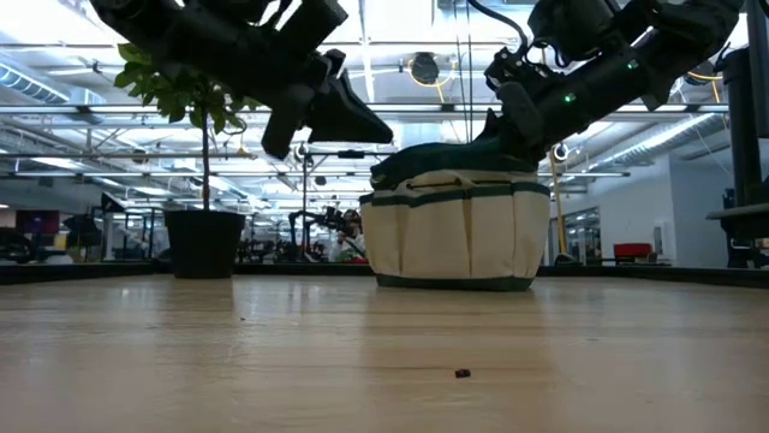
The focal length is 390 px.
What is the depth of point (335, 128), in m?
0.36
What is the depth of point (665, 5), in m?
0.35
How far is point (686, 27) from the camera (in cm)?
35.4
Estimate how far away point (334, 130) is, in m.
0.36
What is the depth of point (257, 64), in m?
0.33
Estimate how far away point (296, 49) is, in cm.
32.3
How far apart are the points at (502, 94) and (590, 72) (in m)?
0.11
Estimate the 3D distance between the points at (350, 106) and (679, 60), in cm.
31.0
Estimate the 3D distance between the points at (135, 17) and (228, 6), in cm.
7.7
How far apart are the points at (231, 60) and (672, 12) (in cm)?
39.2
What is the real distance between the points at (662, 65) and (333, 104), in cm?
32.2
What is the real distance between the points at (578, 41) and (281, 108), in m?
0.30
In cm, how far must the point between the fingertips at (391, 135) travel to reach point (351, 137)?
4.0
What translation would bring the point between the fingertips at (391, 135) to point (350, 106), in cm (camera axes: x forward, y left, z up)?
-3.2, 3.7, 1.9
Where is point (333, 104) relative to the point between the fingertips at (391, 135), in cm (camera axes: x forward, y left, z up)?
-3.6, 5.1, 2.0
